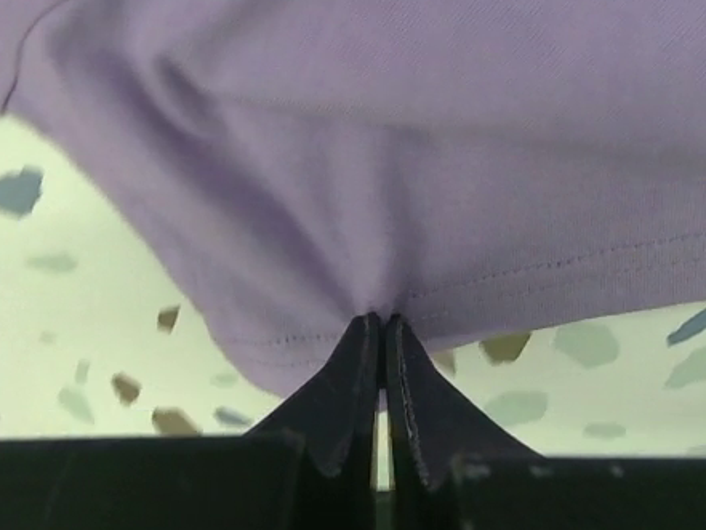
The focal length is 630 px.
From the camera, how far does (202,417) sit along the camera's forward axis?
0.656 feet

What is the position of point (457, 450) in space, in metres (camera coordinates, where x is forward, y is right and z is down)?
(0.074, 0.012, 0.022)

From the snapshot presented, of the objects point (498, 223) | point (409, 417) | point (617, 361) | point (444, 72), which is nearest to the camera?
point (409, 417)

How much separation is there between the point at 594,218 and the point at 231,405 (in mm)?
120

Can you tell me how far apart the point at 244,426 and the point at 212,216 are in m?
0.082

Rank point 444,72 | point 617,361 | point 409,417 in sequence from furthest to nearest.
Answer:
point 617,361
point 444,72
point 409,417

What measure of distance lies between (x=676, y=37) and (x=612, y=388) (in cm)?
9.6

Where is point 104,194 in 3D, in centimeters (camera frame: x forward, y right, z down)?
(15.1, -5.8, -1.7)

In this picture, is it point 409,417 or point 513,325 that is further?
point 513,325

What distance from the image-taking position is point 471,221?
13.9cm

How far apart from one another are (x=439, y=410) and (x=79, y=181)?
0.109 m

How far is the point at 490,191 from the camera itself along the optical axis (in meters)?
0.134

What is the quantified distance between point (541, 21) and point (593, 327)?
8.0 cm

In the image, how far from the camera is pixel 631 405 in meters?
0.170

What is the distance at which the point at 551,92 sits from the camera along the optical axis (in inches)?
4.55

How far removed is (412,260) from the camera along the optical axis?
0.478 feet

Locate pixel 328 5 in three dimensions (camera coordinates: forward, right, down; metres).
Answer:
(0.117, -0.004, -0.048)

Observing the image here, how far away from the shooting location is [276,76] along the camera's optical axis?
0.411ft

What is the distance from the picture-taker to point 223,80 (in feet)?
0.422

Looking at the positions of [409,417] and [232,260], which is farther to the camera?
[232,260]

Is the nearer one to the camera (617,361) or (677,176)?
(677,176)

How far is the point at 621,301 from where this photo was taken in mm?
143

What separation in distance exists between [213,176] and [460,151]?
55mm
